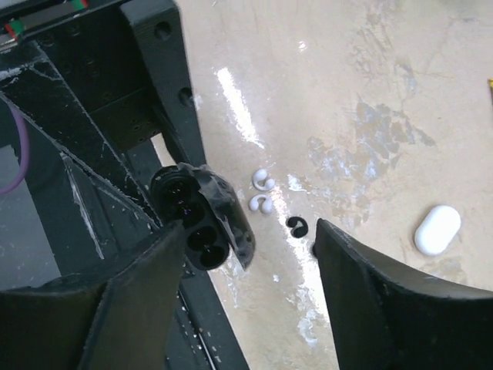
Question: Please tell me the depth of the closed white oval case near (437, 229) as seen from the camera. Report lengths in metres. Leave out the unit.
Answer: 0.364

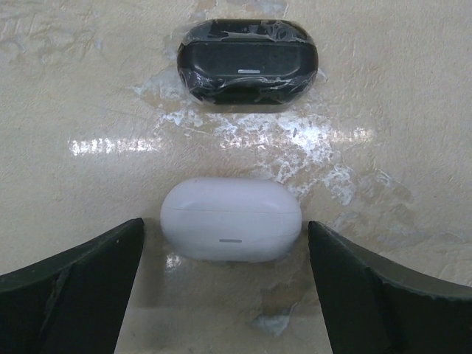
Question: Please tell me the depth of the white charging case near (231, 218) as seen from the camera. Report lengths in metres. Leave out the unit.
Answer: 0.129

